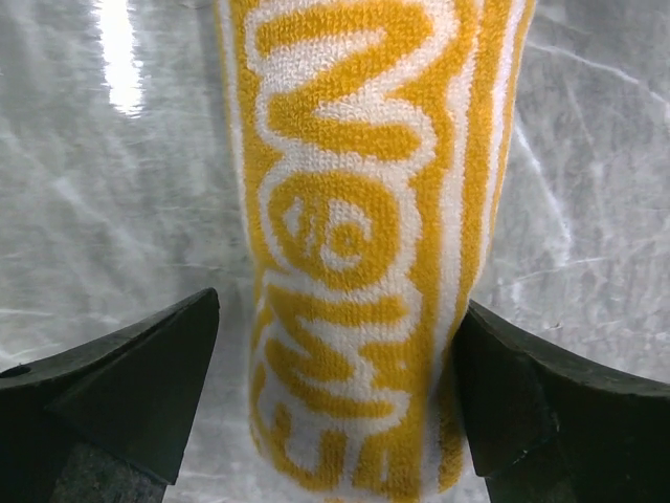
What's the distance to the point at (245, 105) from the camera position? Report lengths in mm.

Somewhere near 99mm.

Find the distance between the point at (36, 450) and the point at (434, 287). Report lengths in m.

approx 0.084m

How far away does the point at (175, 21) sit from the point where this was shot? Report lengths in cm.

The depth is 14.2cm.

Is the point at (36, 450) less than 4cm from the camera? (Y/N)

N

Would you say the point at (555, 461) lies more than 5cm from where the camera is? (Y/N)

Y

